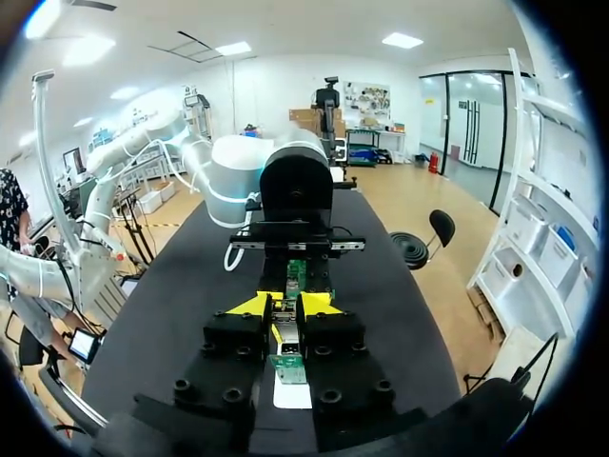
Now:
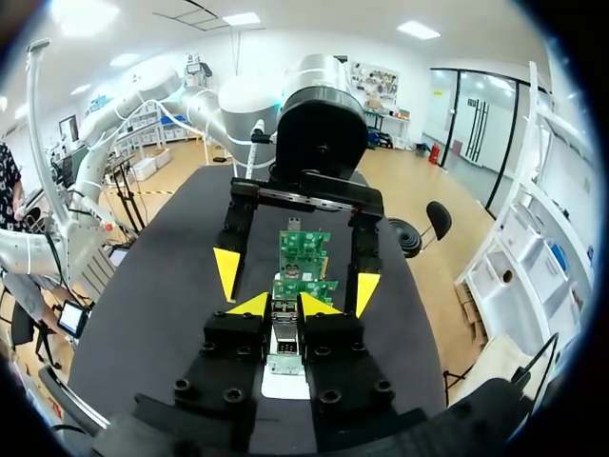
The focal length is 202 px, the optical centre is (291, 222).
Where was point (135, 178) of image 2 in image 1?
[142, 211]
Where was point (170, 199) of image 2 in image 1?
[177, 231]
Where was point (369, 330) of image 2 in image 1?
[376, 340]
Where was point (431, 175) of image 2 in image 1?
[432, 184]
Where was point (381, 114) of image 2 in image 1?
[377, 131]
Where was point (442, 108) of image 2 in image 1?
[435, 115]
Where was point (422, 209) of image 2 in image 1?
[425, 220]
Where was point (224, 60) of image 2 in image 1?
[220, 90]
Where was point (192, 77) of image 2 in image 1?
[191, 109]
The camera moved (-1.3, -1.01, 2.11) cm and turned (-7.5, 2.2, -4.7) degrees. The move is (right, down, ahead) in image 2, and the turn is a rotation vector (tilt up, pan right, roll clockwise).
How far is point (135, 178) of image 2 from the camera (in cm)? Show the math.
Match in image 1: (142, 211)
Lens distortion: too large to triangulate
Depth: about 234.1 cm
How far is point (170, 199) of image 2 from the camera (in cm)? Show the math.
Match in image 1: (177, 231)
Lens distortion: too large to triangulate
Depth: about 57.5 cm
